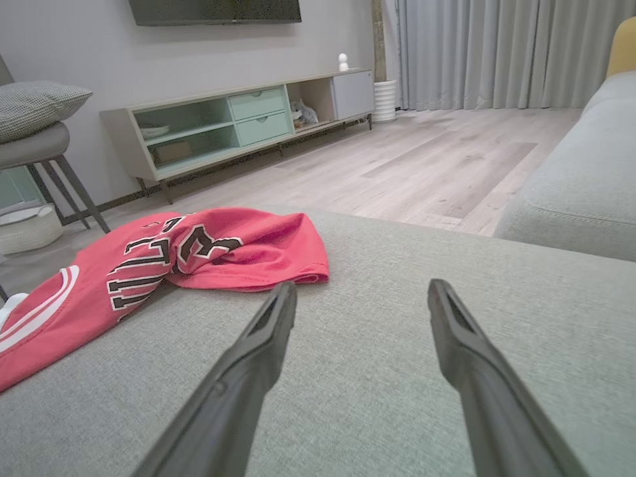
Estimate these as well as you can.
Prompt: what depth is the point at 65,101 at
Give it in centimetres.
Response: approximately 126.2 centimetres

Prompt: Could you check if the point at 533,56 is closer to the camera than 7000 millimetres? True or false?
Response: true

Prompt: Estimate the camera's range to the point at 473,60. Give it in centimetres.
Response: approximately 317.1 centimetres

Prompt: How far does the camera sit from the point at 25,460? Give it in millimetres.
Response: approximately 199 millimetres

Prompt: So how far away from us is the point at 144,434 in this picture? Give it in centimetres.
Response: approximately 19.4 centimetres

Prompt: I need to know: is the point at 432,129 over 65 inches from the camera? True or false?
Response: true

